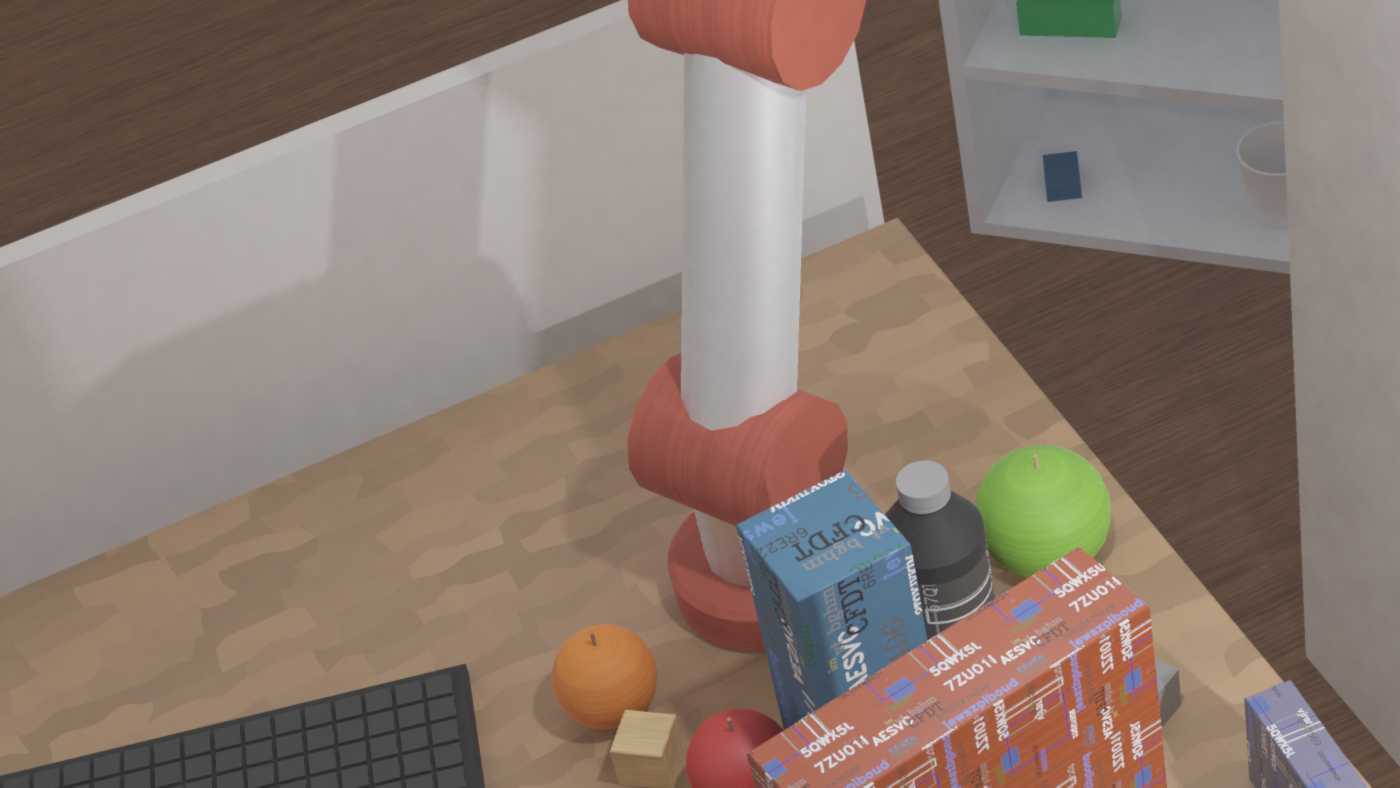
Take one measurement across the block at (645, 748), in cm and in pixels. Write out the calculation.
Real span: about 4.2 cm
Opposite edges: (612, 745), (682, 753)
Apparent span = sqrt((682 - 612)^2 + (753 - 745)^2) = 70 px
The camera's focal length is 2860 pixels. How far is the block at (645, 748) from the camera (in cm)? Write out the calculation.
Depth = focal length * real span / apparent span = 2860 * 4.2 / 70 = 171.6 cm
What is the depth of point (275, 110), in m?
3.428
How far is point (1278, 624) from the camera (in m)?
2.586
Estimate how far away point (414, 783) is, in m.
1.700
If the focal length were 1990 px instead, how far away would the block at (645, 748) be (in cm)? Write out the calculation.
Depth = focal length * real span / apparent span = 1990 * 4.2 / 70 = 119.4 cm
